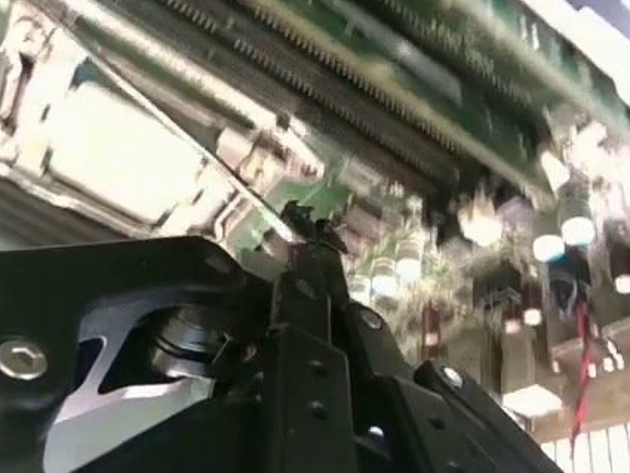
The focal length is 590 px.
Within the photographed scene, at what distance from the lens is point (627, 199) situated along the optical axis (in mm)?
164

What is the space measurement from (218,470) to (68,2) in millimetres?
122

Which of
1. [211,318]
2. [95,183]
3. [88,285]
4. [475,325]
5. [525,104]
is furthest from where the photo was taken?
[475,325]

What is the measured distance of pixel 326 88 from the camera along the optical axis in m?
0.151

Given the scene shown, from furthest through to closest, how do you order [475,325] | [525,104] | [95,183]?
[475,325]
[95,183]
[525,104]

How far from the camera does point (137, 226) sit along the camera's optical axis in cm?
19.9

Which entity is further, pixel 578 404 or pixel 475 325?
pixel 475 325

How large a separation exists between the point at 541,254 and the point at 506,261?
18mm

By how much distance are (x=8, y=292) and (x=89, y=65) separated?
0.092 meters

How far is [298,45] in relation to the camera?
14.3 centimetres

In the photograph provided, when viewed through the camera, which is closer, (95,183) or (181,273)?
(181,273)

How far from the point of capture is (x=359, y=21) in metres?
0.119

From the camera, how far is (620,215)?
0.553 feet

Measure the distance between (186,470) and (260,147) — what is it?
0.112m

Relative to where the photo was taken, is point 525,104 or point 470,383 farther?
point 525,104

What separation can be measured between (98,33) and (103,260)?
0.259ft

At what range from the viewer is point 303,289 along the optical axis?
4.85 inches

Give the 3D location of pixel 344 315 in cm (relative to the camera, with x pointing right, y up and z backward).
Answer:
(0.6, -1.7, -12.5)

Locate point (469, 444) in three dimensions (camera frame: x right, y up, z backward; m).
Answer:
(0.025, -0.033, -0.094)

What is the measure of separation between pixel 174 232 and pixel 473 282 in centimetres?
10.1

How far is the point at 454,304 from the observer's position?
0.211m

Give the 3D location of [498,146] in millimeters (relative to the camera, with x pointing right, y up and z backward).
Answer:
(37, 18, -123)

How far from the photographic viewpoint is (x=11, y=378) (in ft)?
0.212
